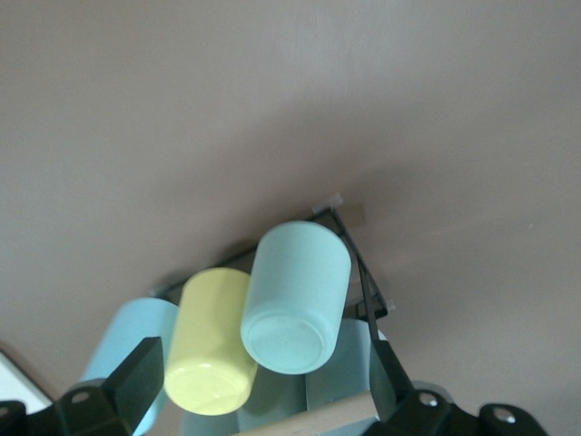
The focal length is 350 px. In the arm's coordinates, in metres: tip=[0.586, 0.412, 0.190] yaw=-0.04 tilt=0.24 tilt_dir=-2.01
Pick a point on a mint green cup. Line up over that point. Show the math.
Mint green cup: at (297, 299)
Going straight down, the gripper lands at: (280, 297)
Offset right in the picture ≈ 0.010 m
Offset up in the picture ≈ -0.002 m
Picture right, in the arm's axes = (cos(yaw), sin(yaw)) = (cos(-0.04), sin(-0.04)) = (0.999, -0.040)
Picture up, in the arm's axes = (-sin(yaw), cos(yaw)) = (0.040, 0.999)
Move = offset right × picture right + offset up × picture up = 0.010 × (0.999, -0.040) + (-0.002) × (0.040, 0.999) = (0.010, -0.002) m
Target = tip + move = (0.586, 0.412) + (0.010, -0.002) = (0.596, 0.410) m
Distance to move = √(0.010² + (-0.002)²) = 0.010 m
Lined up to begin with (within 0.02 m)? 0.010 < 0.02, so yes
